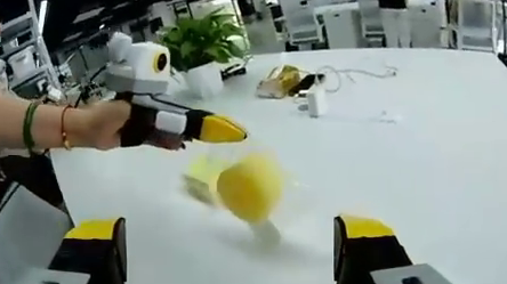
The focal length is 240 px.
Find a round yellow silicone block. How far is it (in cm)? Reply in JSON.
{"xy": [248, 186], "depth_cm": 25.3}
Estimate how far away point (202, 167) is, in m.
0.447
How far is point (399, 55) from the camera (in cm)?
75.5
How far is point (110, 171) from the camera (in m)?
0.625
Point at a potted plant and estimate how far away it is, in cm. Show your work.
Position in the image: (200, 43)
Edge pixels: (179, 70), (235, 26)
Size in the image = √((235 − 179)² + (70 − 26)²) = 71 px
Physical size ≈ 27.0 cm
Distance = focal length × physical size / size in the image = 240 × 27.0 / 71 = 91.3 cm
